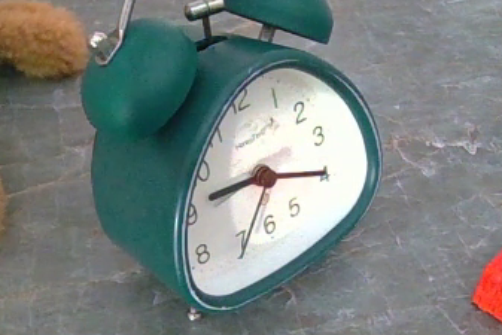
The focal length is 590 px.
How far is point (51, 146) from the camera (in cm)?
27.7
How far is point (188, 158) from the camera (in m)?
0.155
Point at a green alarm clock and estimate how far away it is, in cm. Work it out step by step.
Pixel: (239, 154)
Edges: (91, 164), (336, 67)
Size in pixels = √((336 - 91)² + (164 - 67)²) = 264 px
True size ≈ 8.1 cm
Depth = focal length × true size / size in pixels = 590 × 8.1 / 264 = 18.1 cm
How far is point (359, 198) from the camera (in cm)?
20.5
